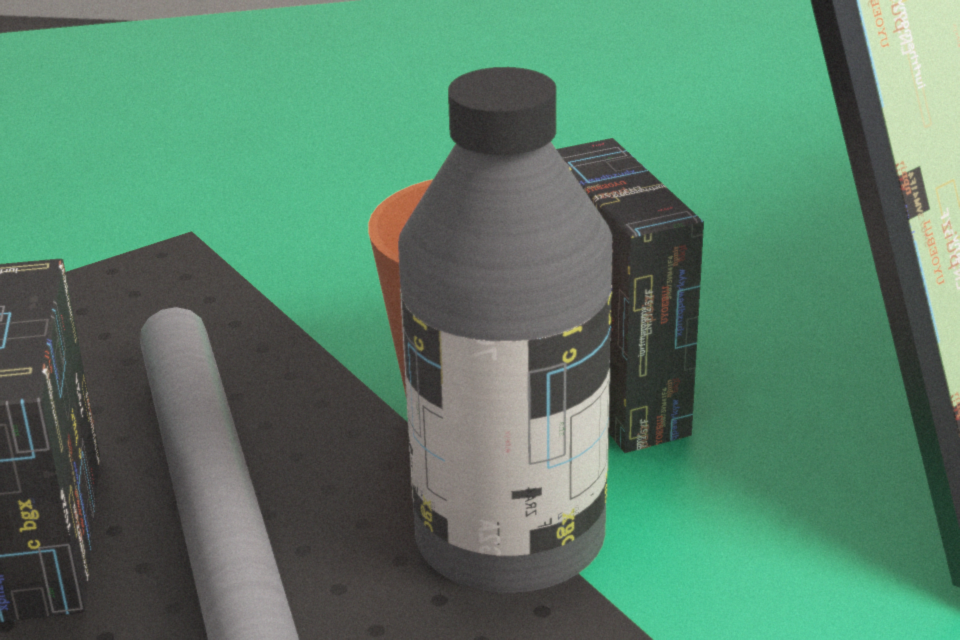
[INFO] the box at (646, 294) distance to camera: 527 mm.
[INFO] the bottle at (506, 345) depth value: 448 mm.
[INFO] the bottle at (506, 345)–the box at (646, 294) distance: 93 mm.
